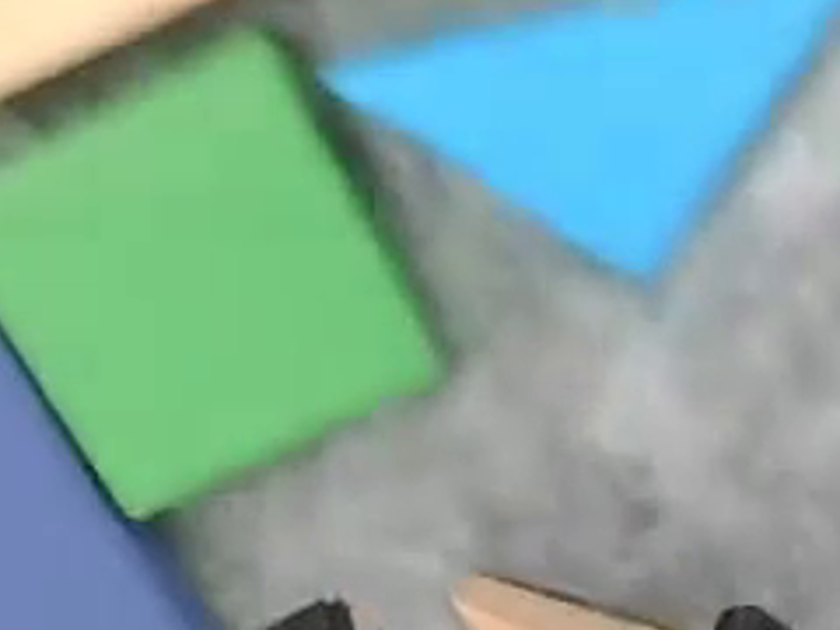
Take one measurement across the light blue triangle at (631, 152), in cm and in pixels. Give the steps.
Real span ~ 2.6 cm
Edges: (593, 2), (661, 270)
Apparent span = sqrt((661 - 593)**2 + (270 - 2)**2) = 276 px
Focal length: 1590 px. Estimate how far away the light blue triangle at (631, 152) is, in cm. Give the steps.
Distance = focal length * real span / apparent span = 1590 * 2.6 / 276 = 15.0 cm
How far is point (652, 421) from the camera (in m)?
0.171
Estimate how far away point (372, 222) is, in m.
0.156
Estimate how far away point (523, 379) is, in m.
0.169
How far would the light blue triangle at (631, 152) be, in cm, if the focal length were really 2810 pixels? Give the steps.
Distance = focal length * real span / apparent span = 2810 * 2.6 / 276 = 26.5 cm
